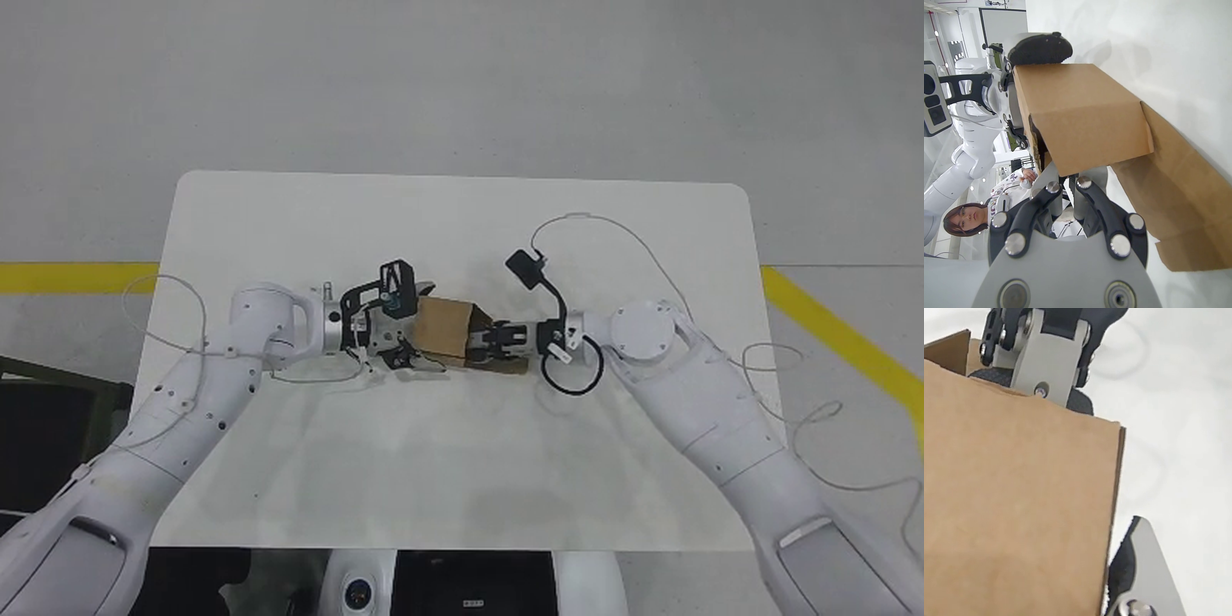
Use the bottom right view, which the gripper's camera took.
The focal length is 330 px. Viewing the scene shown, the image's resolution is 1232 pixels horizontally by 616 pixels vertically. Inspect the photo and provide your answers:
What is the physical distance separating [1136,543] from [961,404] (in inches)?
2.86

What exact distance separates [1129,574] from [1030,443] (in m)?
0.051

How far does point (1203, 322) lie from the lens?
1.116 feet

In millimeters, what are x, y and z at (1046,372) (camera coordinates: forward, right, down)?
(124, -11, -31)

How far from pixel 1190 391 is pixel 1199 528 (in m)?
0.111

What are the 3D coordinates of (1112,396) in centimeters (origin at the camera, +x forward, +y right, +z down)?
(25.4, 2.2, -4.4)

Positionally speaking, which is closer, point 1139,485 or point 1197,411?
point 1139,485

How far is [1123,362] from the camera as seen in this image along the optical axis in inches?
10.89

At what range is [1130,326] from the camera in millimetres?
303

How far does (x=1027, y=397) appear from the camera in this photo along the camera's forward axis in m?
0.122

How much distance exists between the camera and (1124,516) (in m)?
0.207

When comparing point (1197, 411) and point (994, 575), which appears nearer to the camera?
point (994, 575)

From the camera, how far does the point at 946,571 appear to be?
0.084m

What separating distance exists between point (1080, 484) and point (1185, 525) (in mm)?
126

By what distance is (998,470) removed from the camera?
0.106m

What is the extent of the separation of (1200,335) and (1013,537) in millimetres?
287

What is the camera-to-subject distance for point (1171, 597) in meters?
0.101

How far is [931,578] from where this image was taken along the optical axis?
81mm

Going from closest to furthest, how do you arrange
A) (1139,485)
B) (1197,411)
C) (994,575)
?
(994,575) → (1139,485) → (1197,411)

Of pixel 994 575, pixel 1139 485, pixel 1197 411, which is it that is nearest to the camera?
pixel 994 575

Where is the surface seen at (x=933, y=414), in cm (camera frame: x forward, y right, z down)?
(10.4, -4.6, -1.7)
